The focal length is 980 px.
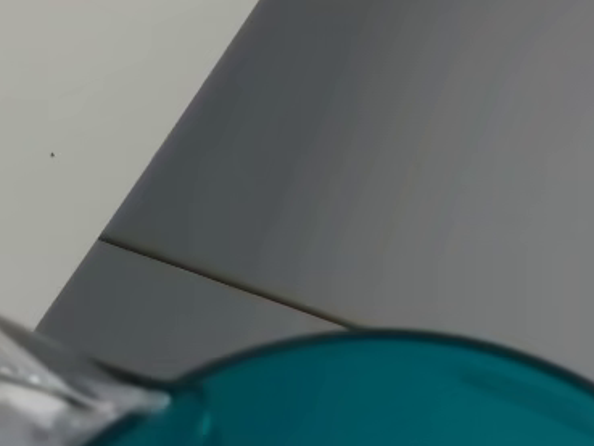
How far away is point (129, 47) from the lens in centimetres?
34.0

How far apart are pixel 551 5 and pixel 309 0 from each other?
131 millimetres

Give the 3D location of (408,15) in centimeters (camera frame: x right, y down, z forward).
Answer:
(5.9, -11.1, 52.2)

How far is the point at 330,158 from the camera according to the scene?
488mm

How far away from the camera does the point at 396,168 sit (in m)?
0.48

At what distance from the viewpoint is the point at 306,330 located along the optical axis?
0.45 m

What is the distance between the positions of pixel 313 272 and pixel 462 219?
7.4cm

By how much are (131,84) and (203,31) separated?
45 mm

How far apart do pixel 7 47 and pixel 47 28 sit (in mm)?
16

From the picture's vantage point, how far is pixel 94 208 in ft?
1.13

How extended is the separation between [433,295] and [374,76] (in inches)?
5.12

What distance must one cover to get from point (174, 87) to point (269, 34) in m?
0.17

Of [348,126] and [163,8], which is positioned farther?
[348,126]

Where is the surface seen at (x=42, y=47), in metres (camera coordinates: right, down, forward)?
(-0.076, -0.053, 0.303)

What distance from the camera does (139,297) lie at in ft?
1.52

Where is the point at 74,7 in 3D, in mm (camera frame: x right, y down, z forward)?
(-68, -66, 310)

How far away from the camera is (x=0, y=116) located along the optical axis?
0.975 ft

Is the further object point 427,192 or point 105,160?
point 427,192

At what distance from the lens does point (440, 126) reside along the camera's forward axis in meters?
0.48

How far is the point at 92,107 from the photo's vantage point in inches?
13.01

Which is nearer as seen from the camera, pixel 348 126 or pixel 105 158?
pixel 105 158
